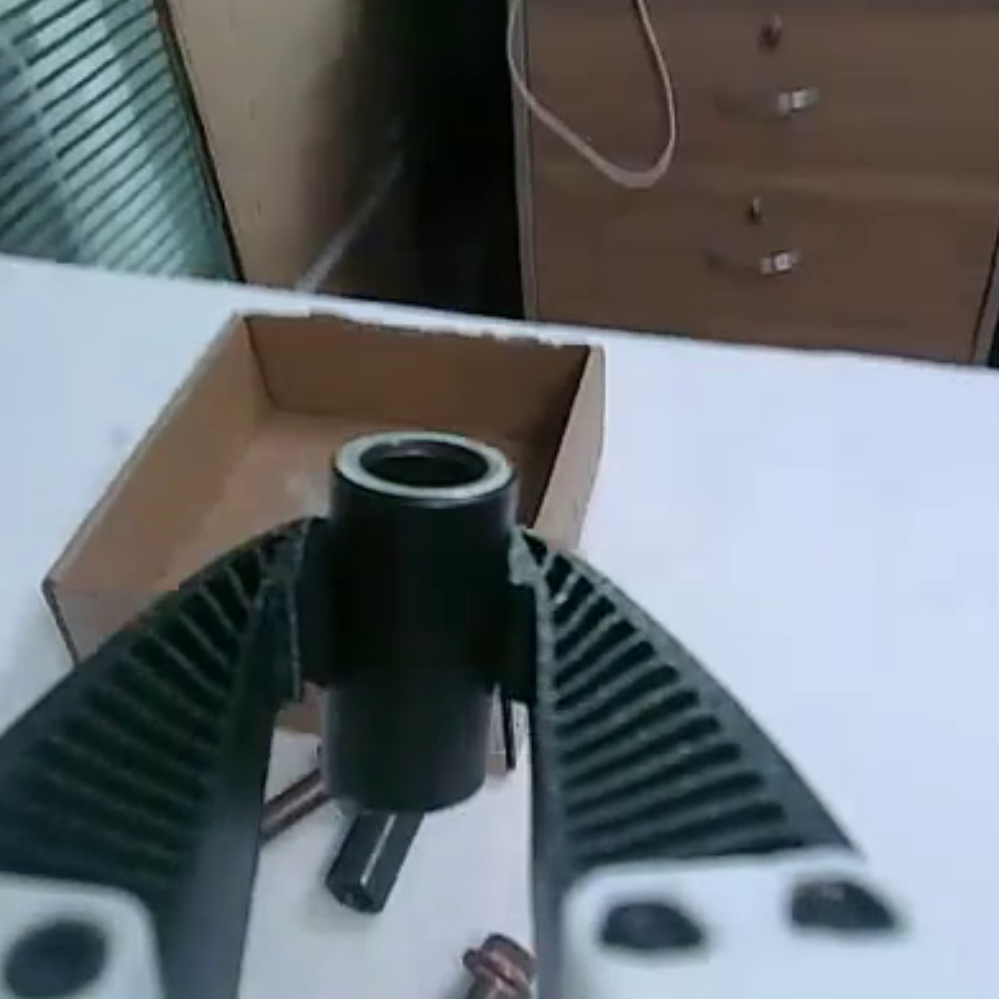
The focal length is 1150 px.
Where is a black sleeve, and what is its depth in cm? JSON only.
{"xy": [420, 655], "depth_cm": 13.1}
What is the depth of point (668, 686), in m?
0.10
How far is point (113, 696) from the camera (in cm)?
10.1
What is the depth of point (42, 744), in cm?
9.5
